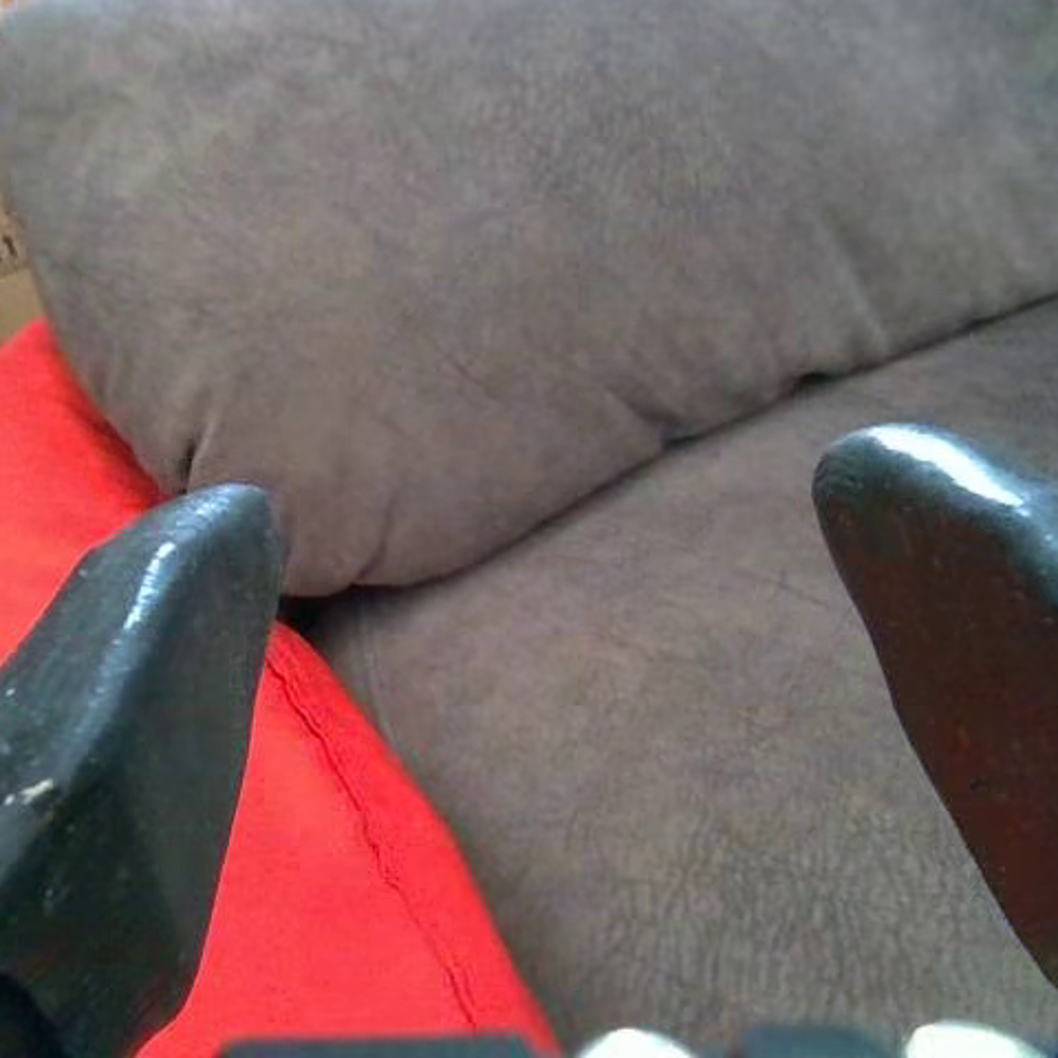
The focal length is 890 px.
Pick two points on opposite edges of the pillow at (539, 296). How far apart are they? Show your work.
Physical size ~ 36.0 cm
Opposite edges: (45, 296), (1041, 296)
Size in pixels = 1041 - 45 = 996 px
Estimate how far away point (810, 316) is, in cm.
29.6
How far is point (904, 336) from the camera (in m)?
0.317
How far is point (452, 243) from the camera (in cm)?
25.2
